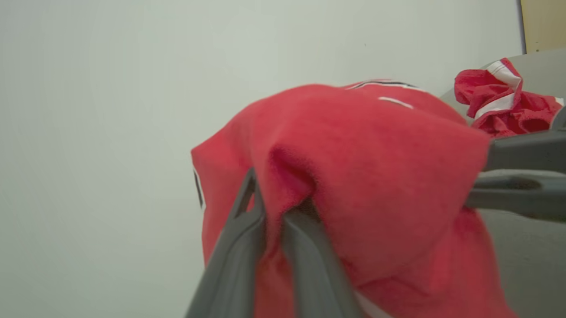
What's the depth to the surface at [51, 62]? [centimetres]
About 40.2 centimetres.
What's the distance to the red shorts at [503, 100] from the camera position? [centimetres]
Close to 49.6 centimetres.
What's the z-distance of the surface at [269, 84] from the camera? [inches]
About 24.2 inches from the camera.
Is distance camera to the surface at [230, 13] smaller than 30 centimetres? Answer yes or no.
No
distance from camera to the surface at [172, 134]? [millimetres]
Looks like 518 millimetres.
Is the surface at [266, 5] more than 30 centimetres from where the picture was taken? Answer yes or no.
Yes
